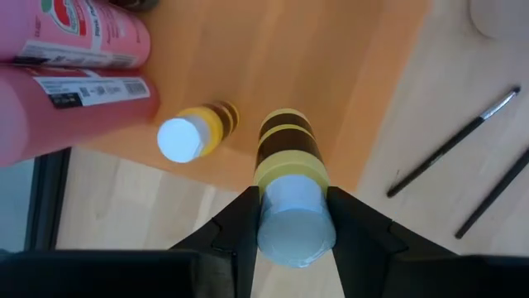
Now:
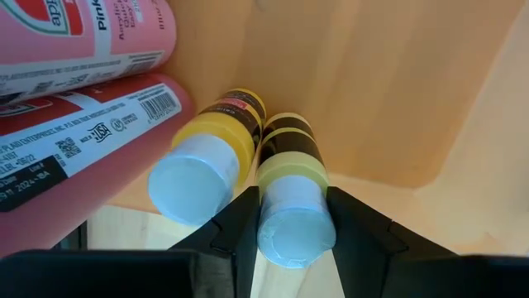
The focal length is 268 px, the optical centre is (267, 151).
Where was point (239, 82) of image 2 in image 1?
[190, 84]
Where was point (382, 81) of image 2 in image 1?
[286, 90]
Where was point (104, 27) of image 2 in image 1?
[98, 35]
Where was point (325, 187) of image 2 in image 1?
on the gripper
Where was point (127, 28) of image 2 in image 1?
[113, 38]
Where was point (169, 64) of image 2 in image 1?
[144, 68]
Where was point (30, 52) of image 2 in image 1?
[57, 39]
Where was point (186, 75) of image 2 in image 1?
[155, 77]
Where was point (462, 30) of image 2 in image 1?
[335, 60]
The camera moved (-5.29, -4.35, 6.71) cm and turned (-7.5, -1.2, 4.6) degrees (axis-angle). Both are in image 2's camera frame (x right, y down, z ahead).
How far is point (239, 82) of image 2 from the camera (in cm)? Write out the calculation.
Same point in image 1: (190, 84)
Lens distortion: small
Corrected for the turn = (190, 84) rotated by (7.5, 1.2, -4.6) degrees = (186, 52)
Parallax in x = 186 − 239 = -53 px
Pixels from centre = 186 − 267 = -81 px
Depth = (focal length × move right − pixels from centre × move ahead) / parallax = (268 × (-5.29) − (-81) × 6.71) / (-53) = (-1417.72 − (-543.51)) / (-53) = -874.21 / (-53) = 16.5 cm
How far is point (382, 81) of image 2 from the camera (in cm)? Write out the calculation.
Same point in image 1: (286, 90)
Lens distortion: small
Corrected for the turn = (286, 90) rotated by (7.5, 1.2, -4.6) degrees = (286, 50)
Parallax in x = 286 − 382 = -96 px
Pixels from centre = 286 − 267 = 19 px
Depth = (focal length × move right − pixels from centre × move ahead) / parallax = (268 × (-5.29) − 19 × 6.71) / (-96) = (-1417.72 − 127.49) / (-96) = -1545.21 / (-96) = 16.1 cm
